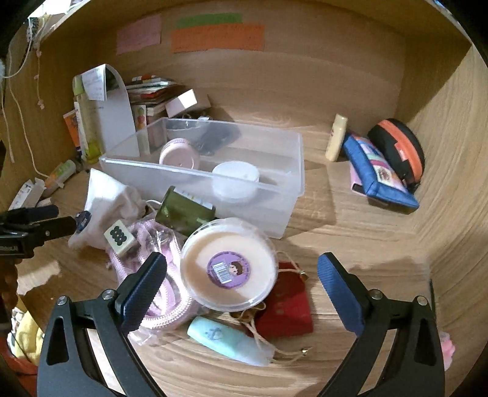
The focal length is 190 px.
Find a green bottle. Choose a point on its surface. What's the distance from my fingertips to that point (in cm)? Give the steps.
Where the fingertips would meet: at (242, 254), depth ≈ 12.9 cm
Green bottle: at (182, 213), depth ≈ 16.9 cm
Forward = object depth - fingertip depth = 16.9 - 12.9 = 4.0 cm
Right of the fingertips ≈ -5.6 cm
Down from the fingertips ≈ -2.7 cm
Straight-line distance = sqrt(forward^2 + right^2 + down^2) = sqrt(4.0^2 + (-5.6)^2 + (-2.7)^2) = 7.4 cm
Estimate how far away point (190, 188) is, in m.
0.190
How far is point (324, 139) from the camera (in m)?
0.383
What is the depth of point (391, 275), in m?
0.167
